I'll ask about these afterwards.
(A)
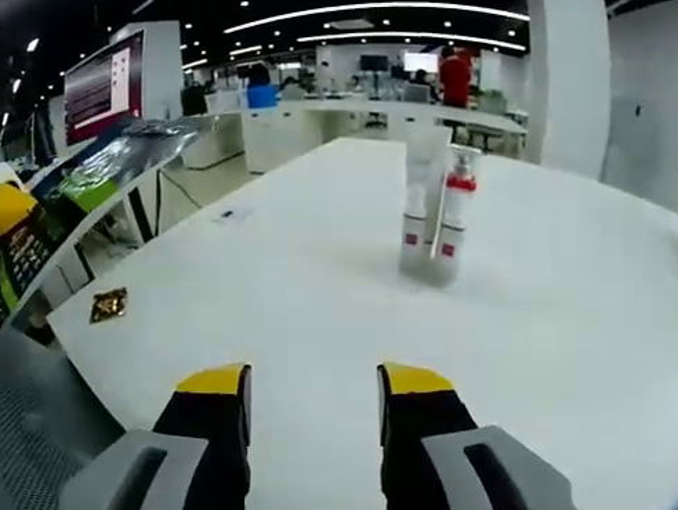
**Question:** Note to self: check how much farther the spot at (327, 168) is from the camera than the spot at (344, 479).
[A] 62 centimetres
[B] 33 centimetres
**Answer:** [A] 62 centimetres

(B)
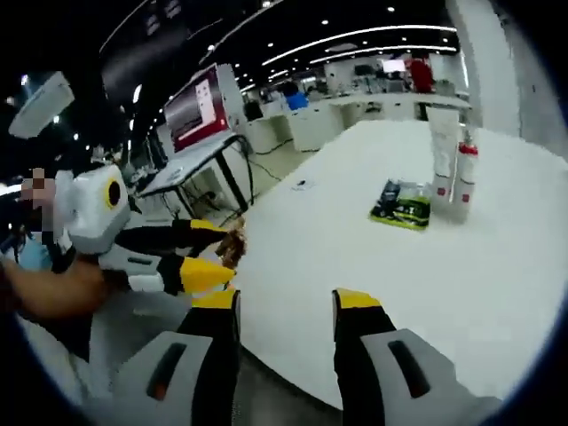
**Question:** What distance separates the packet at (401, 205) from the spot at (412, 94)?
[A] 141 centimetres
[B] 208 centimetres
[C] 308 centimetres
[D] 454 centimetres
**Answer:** [C] 308 centimetres

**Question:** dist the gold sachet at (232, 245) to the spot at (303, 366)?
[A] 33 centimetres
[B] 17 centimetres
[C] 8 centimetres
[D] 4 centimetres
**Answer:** [B] 17 centimetres

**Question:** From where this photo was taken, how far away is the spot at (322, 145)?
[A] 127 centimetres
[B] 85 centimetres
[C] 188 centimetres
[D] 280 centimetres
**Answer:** [D] 280 centimetres

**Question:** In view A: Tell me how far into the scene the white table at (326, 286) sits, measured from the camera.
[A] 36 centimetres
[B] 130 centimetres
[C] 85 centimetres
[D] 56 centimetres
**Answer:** [A] 36 centimetres

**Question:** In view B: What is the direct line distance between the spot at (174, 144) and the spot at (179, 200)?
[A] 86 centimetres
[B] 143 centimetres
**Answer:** [A] 86 centimetres

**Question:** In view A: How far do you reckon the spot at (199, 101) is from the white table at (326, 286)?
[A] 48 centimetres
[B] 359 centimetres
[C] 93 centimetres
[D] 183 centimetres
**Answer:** [B] 359 centimetres

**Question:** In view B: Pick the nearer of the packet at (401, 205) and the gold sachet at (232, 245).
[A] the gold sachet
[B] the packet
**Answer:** [A] the gold sachet

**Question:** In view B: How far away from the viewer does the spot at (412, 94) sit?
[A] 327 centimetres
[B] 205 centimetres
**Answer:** [B] 205 centimetres

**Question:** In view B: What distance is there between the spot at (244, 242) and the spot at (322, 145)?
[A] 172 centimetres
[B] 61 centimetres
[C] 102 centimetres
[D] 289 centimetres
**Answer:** [D] 289 centimetres

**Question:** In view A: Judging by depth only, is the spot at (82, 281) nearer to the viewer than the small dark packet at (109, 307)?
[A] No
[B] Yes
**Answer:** [A] No

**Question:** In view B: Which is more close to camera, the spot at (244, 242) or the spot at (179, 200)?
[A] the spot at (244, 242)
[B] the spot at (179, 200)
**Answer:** [A] the spot at (244, 242)

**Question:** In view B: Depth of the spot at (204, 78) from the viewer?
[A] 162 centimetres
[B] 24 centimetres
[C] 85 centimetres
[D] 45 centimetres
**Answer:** [D] 45 centimetres

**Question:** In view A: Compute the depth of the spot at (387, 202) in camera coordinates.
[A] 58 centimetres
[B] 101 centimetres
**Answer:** [A] 58 centimetres

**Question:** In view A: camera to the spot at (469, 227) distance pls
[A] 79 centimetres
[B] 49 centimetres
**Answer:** [B] 49 centimetres

